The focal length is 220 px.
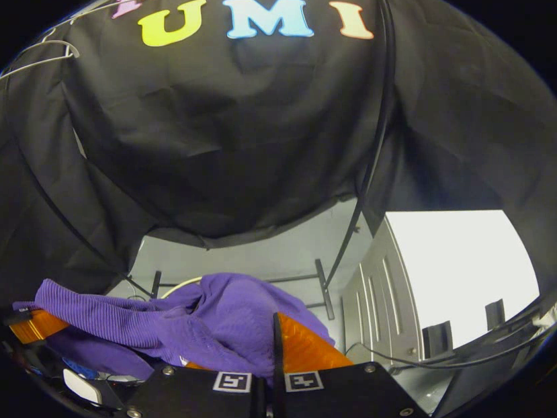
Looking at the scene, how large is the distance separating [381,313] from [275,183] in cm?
84.0

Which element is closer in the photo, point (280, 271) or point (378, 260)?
point (378, 260)

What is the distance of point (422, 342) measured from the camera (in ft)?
0.776

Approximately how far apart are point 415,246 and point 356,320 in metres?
0.425

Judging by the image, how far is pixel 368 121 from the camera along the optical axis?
0.924 meters

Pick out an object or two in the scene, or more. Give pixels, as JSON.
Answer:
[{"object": "empty wire hanger", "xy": [38, 55]}]

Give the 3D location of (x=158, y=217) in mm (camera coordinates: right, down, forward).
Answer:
(-703, 50, 1133)

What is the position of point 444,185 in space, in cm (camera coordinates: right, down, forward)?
(68.6, -12.1, 69.2)

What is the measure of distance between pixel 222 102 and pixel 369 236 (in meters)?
1.094

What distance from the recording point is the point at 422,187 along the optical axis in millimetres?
833

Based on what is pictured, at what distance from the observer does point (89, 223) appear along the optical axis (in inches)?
30.83

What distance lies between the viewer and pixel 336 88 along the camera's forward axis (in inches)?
31.11

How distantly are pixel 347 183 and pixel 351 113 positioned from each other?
45.6 cm

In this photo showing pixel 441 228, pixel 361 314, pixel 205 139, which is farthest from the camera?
pixel 205 139

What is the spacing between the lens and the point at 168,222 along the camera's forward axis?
1173 millimetres

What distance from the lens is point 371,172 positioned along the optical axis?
679 mm

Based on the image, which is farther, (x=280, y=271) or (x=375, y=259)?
(x=280, y=271)

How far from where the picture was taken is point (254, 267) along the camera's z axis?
1051mm
